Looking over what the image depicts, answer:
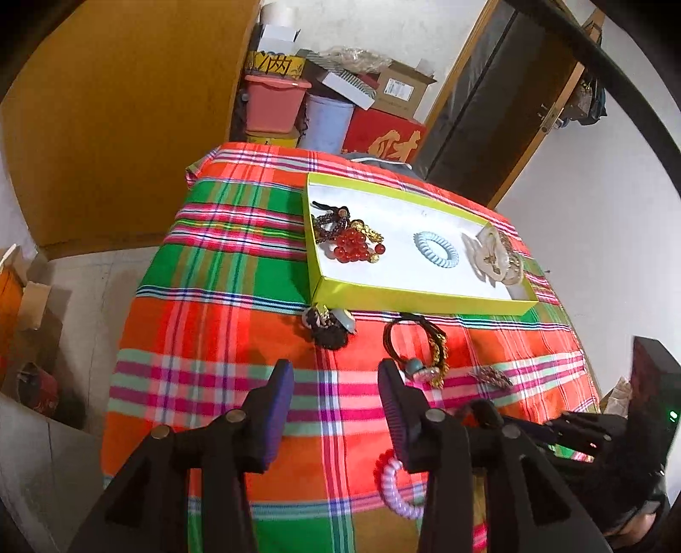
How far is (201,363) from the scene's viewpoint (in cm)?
14.1

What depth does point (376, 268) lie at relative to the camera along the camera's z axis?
0.237 m

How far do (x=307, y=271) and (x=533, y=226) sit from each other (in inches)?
79.14

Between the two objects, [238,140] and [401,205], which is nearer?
[401,205]

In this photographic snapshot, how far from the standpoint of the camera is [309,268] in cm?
20.0

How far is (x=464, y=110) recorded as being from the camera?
1.299 m

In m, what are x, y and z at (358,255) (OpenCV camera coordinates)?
(0.019, -0.037, 0.229)

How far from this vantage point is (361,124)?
0.919m

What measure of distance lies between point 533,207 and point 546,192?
0.548ft

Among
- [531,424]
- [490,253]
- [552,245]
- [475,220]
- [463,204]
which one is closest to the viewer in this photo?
[531,424]

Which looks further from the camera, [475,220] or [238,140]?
[238,140]

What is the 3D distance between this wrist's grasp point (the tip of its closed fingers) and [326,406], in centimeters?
4.0

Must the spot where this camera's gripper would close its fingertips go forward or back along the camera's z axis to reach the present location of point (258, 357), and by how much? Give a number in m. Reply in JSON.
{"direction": "forward", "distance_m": 0.026}

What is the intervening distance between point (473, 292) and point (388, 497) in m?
0.227

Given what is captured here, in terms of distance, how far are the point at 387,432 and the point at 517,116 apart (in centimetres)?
217.2

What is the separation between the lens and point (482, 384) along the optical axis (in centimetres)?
19.7

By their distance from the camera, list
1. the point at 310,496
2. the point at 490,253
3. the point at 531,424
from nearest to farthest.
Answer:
the point at 310,496 → the point at 531,424 → the point at 490,253

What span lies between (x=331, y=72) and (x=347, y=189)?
2.460 feet

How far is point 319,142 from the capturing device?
88.5cm

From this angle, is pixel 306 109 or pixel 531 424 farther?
pixel 306 109

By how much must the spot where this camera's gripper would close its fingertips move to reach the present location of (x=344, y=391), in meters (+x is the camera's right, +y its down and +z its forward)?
(0.005, 0.026, 0.032)

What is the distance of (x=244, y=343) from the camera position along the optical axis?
159 millimetres

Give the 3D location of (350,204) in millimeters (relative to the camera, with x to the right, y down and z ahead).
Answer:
(14, -106, 285)

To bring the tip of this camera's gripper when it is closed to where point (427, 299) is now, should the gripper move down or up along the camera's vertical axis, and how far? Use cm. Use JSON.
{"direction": "up", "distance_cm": 3.3}

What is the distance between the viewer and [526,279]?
27.7 cm

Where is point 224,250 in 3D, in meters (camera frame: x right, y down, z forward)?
(-0.092, -0.038, 0.199)

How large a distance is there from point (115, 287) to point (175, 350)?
2.517 feet
